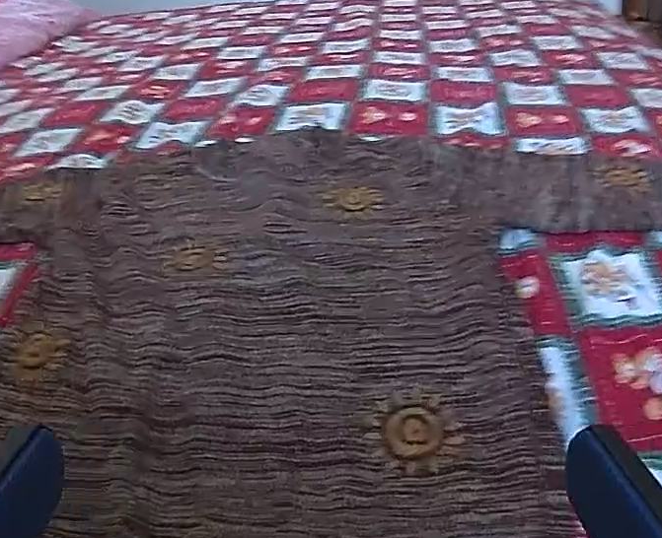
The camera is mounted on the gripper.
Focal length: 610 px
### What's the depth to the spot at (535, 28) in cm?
104.2cm.

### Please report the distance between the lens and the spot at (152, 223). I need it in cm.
52.0cm.

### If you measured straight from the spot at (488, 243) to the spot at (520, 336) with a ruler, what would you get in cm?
9.9cm.

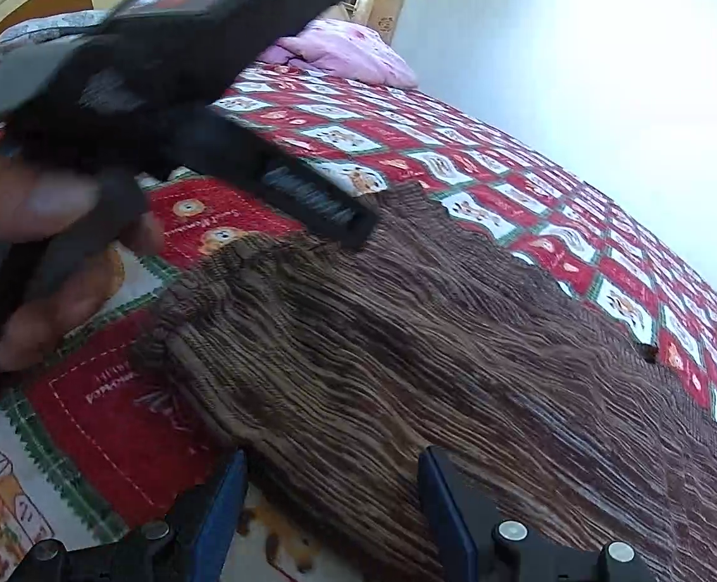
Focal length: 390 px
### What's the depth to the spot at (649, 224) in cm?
161.3cm.

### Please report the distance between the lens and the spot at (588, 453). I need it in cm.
13.2cm.

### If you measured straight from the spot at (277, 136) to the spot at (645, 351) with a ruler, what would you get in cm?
39.1cm.

